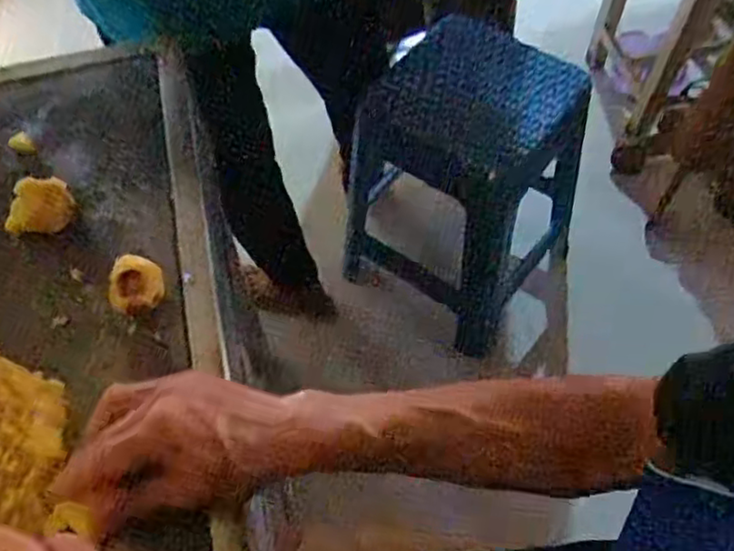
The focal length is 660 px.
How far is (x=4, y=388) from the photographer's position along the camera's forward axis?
1.499 feet

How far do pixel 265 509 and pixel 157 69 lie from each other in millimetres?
455

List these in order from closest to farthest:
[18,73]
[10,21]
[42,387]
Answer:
[42,387] → [18,73] → [10,21]

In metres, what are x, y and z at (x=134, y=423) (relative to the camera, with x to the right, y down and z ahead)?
(-0.137, 0.087, 0.393)

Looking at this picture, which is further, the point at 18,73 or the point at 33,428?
the point at 18,73

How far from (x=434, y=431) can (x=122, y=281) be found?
0.836ft

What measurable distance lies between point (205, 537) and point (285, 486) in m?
0.057

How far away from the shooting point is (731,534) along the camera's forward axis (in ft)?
1.269

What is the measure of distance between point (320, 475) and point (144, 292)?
0.193 meters

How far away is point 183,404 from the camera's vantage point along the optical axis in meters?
0.396

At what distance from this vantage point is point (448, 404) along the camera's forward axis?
45.4 cm

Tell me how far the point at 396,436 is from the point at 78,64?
1.602 ft

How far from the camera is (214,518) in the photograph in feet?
1.379

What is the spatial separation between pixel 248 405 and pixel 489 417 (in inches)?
6.35

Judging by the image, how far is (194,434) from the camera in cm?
39.7

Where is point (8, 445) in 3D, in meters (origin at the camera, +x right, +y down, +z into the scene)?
(-0.237, 0.112, 0.439)

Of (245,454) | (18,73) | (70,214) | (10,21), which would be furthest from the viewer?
(10,21)

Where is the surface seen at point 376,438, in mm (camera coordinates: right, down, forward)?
(6, 109, 443)

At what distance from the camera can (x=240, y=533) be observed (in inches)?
16.67

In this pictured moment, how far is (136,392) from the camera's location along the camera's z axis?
438 millimetres

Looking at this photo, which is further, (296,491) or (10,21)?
(10,21)

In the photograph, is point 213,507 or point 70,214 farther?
point 70,214

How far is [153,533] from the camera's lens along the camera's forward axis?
0.408 meters
